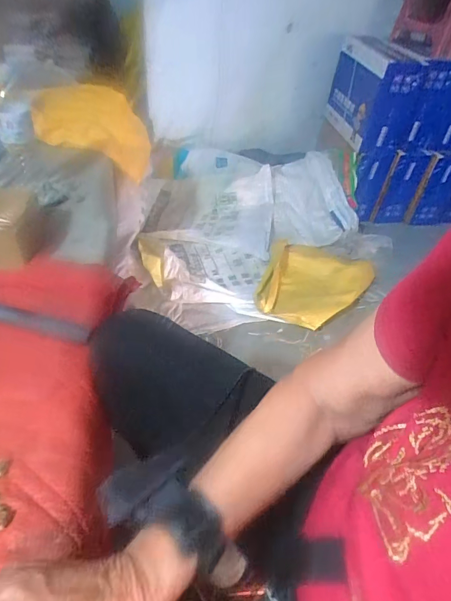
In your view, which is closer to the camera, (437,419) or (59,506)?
(437,419)

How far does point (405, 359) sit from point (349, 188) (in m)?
1.428

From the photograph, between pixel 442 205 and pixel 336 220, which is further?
pixel 442 205

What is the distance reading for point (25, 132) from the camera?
2.538 ft

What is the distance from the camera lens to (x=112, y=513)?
0.900 ft

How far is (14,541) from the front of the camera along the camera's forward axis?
1.043 feet

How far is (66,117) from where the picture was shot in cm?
105.9

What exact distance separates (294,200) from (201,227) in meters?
0.378

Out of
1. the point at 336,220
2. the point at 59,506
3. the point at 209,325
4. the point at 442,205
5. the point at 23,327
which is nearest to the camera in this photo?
the point at 59,506

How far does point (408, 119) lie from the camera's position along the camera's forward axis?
1.431 metres

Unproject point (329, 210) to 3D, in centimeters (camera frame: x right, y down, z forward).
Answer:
(41.4, -35.7, 154.8)

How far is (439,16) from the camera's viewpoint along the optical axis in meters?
1.319

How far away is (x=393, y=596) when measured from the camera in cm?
24.4

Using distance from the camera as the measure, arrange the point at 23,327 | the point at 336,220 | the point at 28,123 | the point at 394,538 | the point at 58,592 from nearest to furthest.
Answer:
the point at 58,592, the point at 394,538, the point at 23,327, the point at 28,123, the point at 336,220

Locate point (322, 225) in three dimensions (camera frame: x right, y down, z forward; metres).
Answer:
(0.385, -0.299, 1.548)

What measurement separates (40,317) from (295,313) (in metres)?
0.810

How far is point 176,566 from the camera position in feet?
0.804

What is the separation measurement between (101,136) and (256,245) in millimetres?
604

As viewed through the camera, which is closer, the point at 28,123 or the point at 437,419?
the point at 437,419

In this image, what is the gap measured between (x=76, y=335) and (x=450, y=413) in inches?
15.76

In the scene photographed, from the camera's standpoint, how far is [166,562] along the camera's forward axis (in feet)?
0.806

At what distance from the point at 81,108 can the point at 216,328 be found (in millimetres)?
706

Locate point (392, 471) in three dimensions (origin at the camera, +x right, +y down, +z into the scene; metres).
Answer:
(0.109, 0.112, 0.254)
